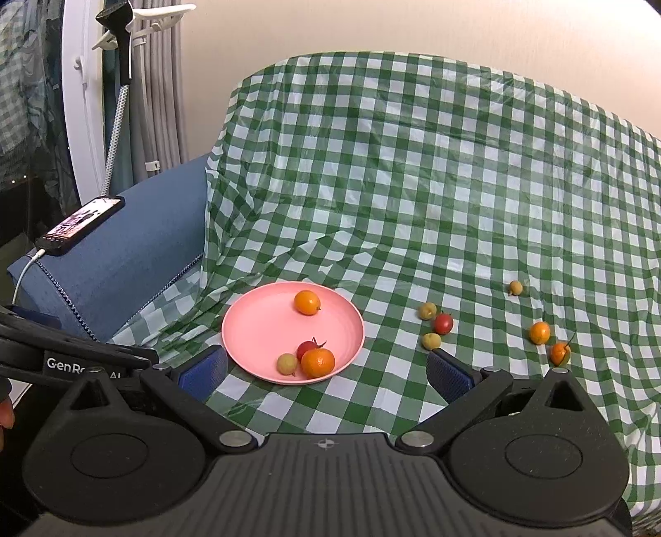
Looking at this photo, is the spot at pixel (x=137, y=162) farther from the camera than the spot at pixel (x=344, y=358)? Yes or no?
Yes.

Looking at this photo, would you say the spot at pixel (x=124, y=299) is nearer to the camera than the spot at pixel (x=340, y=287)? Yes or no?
Yes.

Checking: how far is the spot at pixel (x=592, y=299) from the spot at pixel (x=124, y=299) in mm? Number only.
852

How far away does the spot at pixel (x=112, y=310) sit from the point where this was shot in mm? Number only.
342

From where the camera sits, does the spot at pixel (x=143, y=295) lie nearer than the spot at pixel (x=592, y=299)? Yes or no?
Yes.

